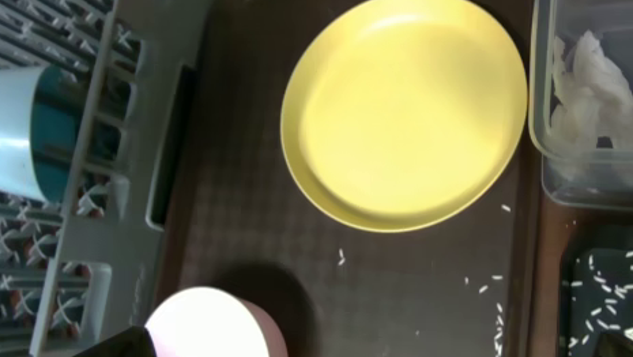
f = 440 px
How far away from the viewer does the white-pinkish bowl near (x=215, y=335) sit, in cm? 35.0 centimeters
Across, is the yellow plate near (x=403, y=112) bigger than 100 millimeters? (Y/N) Y
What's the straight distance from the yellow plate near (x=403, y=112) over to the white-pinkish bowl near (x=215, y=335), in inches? 9.0 inches
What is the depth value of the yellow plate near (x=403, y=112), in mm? 339 millimeters
